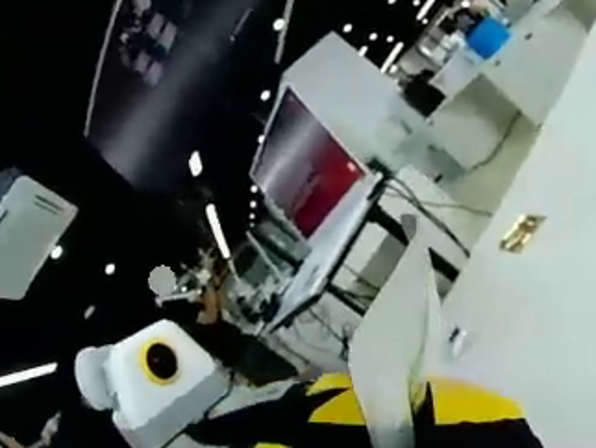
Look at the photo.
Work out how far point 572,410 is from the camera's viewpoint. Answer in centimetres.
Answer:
20.0 centimetres
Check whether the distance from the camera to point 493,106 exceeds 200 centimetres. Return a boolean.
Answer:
true
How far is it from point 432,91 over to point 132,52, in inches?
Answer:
128.5 inches
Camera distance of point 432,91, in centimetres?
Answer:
341.9 centimetres
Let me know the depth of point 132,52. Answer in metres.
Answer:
0.736 metres
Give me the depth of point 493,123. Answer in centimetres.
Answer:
340.0 centimetres
